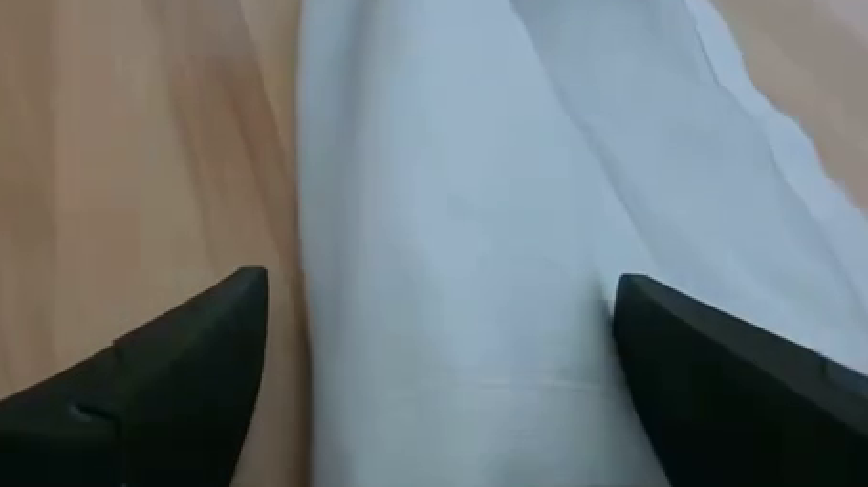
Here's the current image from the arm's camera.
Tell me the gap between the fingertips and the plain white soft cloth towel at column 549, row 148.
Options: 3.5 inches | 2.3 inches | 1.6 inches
1.6 inches
